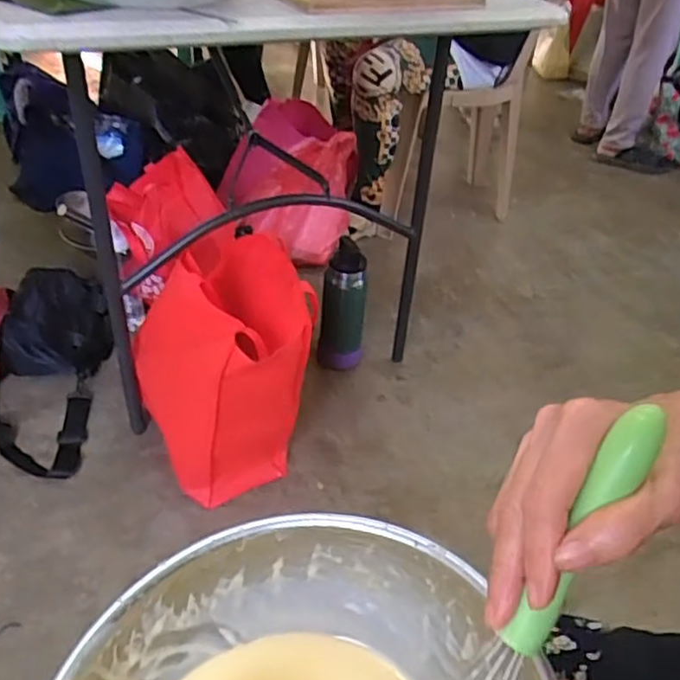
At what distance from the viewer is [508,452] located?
1.297m

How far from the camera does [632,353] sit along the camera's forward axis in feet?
5.475

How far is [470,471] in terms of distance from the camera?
126.2 cm

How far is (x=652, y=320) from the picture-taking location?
1791mm

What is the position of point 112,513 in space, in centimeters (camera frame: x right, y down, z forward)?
(-38.8, 29.7, 114.7)

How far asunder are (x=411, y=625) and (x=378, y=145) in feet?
4.948

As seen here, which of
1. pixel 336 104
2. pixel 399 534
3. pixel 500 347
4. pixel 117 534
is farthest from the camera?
pixel 336 104

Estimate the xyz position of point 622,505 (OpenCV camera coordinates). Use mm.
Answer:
(115, 67, 264)

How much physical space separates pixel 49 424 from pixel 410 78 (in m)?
1.177

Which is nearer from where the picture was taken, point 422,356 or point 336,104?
point 422,356

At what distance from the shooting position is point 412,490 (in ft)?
4.043

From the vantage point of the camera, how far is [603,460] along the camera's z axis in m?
0.271

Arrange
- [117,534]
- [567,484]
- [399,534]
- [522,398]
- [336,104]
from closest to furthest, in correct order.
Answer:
[567,484] < [399,534] < [117,534] < [522,398] < [336,104]

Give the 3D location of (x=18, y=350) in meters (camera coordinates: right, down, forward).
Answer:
(-0.655, 0.022, 1.375)

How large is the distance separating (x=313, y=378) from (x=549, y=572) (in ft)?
3.759

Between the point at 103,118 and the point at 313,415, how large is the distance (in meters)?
1.383

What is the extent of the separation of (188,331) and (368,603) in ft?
2.312

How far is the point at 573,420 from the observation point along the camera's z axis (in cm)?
27.9

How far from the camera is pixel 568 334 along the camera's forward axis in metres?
1.672

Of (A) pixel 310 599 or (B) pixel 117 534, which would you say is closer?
(A) pixel 310 599

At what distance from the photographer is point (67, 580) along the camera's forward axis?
1033mm

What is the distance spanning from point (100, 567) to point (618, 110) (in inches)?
98.07

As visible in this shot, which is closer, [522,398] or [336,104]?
[522,398]
